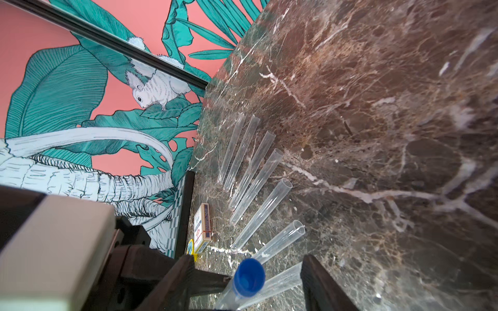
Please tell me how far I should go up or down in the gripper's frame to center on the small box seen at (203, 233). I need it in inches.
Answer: Down 8.3 inches.
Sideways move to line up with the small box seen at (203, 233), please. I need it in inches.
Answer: Left 3.7 inches.
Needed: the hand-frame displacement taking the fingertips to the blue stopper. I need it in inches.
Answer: Right 0.1 inches / down 0.5 inches / back 0.1 inches.
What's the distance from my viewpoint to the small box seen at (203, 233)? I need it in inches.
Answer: 14.7 inches.
